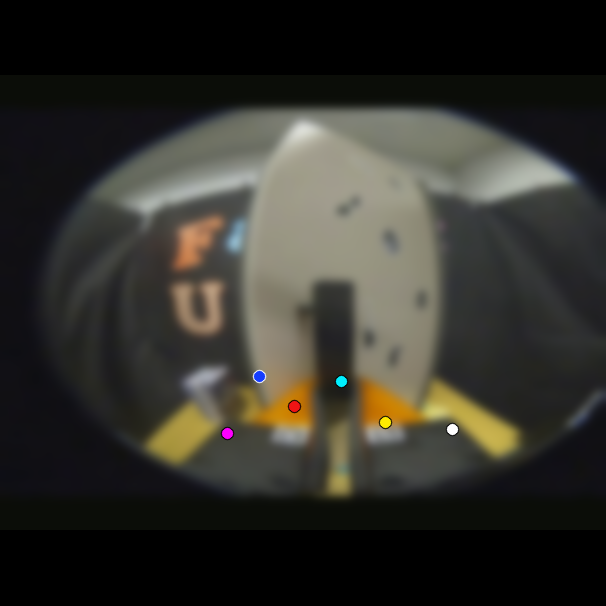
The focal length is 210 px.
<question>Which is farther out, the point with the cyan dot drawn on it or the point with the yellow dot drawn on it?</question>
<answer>the point with the cyan dot drawn on it</answer>
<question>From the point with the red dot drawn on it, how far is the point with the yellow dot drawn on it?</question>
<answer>5.1 centimeters</answer>
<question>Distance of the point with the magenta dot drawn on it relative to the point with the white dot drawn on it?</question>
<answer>9.6 centimeters</answer>
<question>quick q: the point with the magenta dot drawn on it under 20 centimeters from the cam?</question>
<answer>yes</answer>
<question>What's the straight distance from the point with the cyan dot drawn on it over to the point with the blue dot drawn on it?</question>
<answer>5.4 centimeters</answer>
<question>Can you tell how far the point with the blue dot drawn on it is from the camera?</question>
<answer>12.7 centimeters</answer>
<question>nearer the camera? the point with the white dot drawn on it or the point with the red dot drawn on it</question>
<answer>the point with the white dot drawn on it</answer>
